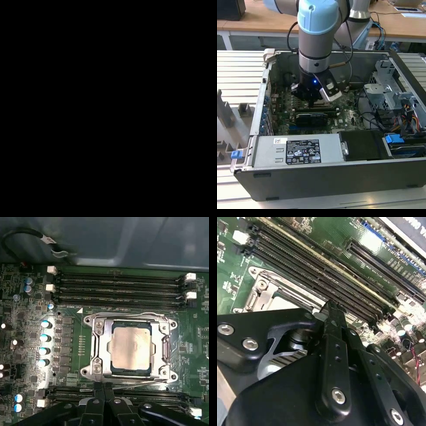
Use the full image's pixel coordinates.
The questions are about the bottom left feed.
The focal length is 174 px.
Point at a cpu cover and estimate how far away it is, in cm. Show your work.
Pixel: (102, 348)
Endpoints: (91, 348), (169, 349)
Apparent size = sqrt((169 - 91)^2 + (349 - 348)^2) = 78 px
Real size ≈ 8.2 cm
Depth = focal length * real size / apparent size = 174 * 8.2 / 78 = 18.3 cm
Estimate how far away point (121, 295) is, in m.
0.19
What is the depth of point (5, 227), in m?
0.14
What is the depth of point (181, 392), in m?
0.18
